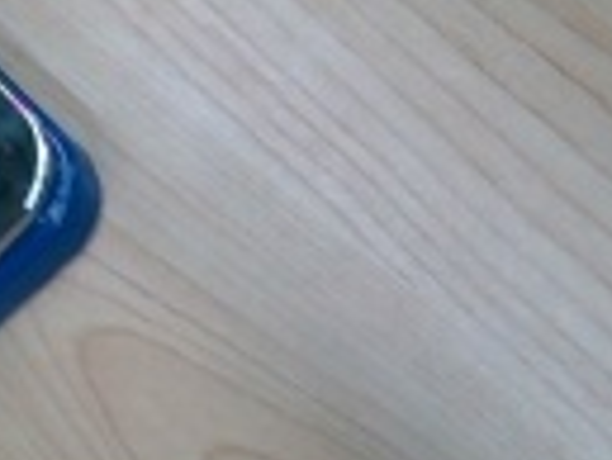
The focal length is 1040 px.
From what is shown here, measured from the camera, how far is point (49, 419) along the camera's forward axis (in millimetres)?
169

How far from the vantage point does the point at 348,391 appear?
0.169m

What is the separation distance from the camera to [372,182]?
18.1cm

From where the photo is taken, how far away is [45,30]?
193 millimetres

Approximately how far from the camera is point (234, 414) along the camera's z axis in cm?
16.8

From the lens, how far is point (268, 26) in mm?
192

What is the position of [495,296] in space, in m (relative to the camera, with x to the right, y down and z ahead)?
(0.031, 0.011, 0.173)

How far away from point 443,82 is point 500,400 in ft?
0.188

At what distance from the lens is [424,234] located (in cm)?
17.7

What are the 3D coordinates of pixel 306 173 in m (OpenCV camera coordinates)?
(0.000, -0.010, 0.182)

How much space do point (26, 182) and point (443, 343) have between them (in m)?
0.073

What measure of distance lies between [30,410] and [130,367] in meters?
0.018

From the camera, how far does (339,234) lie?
0.178 meters

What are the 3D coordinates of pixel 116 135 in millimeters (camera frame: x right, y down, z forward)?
(-35, -17, 186)

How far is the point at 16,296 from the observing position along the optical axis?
0.171 metres

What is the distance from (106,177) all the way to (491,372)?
0.074 metres
